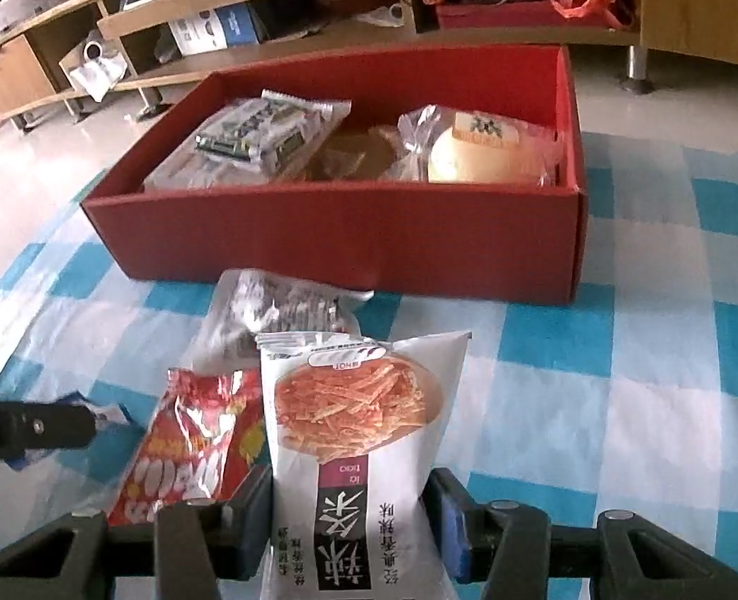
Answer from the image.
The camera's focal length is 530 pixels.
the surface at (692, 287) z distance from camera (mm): 245
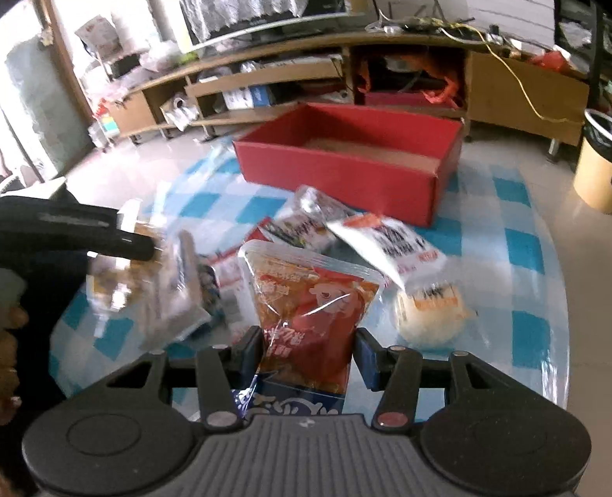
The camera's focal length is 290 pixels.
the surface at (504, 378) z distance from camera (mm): 63
